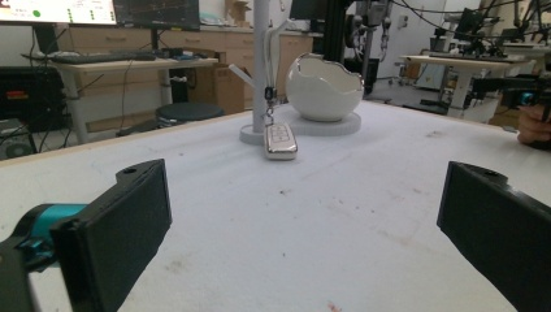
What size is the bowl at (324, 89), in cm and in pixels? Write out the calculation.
Actual size ≈ 12.3 cm
Edge pixels: (287, 76), (356, 105)
Size in pixels = √((356 − 287)² + (105 − 76)²) = 75 px
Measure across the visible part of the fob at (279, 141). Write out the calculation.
Actual size ≈ 4.0 cm
Edge pixels: (265, 141), (295, 141)
Size in pixels = 295 − 265 = 30 px
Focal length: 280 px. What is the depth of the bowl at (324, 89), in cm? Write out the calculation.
Depth = focal length × actual size / size in pixels = 280 × 12.3 / 75 = 45.9 cm
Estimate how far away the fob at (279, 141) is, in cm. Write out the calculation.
Depth = focal length × actual size / size in pixels = 280 × 4.0 / 30 = 37.3 cm
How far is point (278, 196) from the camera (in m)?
0.28
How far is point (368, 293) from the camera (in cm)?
16.9
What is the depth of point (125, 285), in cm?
6.3
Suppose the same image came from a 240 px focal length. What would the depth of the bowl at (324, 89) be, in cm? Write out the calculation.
Depth = focal length × actual size / size in pixels = 240 × 12.3 / 75 = 39.4 cm
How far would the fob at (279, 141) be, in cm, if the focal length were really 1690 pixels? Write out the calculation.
Depth = focal length × actual size / size in pixels = 1690 × 4.0 / 30 = 225.3 cm
